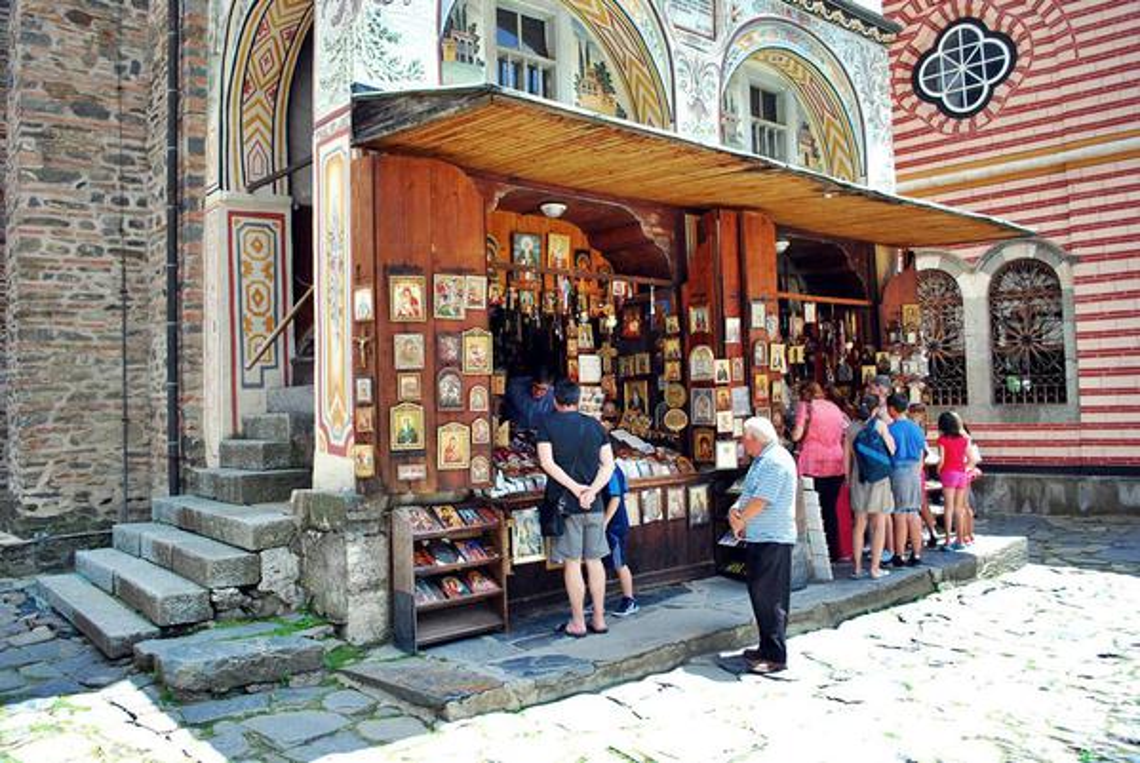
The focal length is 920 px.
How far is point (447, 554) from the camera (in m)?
6.078
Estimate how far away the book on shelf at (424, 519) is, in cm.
595.7
